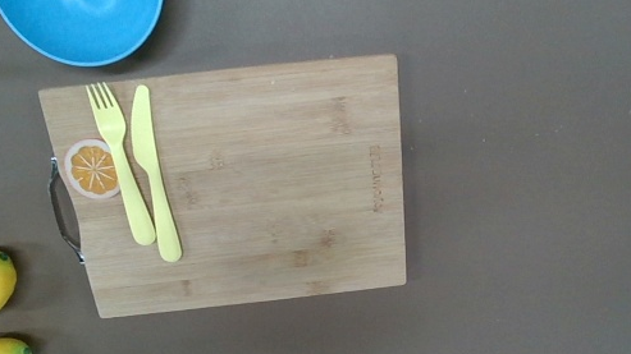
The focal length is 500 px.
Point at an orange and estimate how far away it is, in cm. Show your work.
Pixel: (88, 160)
Endpoints: (83, 141), (97, 198)
Apparent size = sqrt((97 - 83)^2 + (198 - 141)^2) = 59 px
True size: about 5.5 cm
Distance = focal length * true size / apparent size = 500 * 5.5 / 59 = 46.6 cm
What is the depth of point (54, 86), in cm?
45.3
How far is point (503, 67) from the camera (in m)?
0.47
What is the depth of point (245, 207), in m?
0.49
